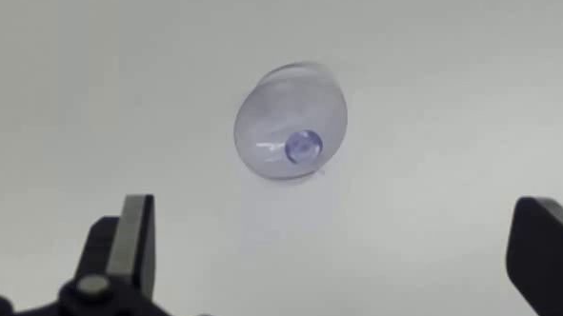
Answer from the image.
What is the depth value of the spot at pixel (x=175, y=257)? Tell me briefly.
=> Looking through the camera, the spot at pixel (x=175, y=257) is about 10.4 inches away.
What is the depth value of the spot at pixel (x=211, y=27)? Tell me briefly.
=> Looking through the camera, the spot at pixel (x=211, y=27) is about 8.8 inches away.
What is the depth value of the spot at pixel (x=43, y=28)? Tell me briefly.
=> Looking through the camera, the spot at pixel (x=43, y=28) is about 8.2 inches away.
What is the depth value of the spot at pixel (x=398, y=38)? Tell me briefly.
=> Looking through the camera, the spot at pixel (x=398, y=38) is about 9.7 inches away.
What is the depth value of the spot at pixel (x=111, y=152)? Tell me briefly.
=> Looking through the camera, the spot at pixel (x=111, y=152) is about 9.3 inches away.
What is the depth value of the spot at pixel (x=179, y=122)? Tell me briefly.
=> Looking through the camera, the spot at pixel (x=179, y=122) is about 9.3 inches away.
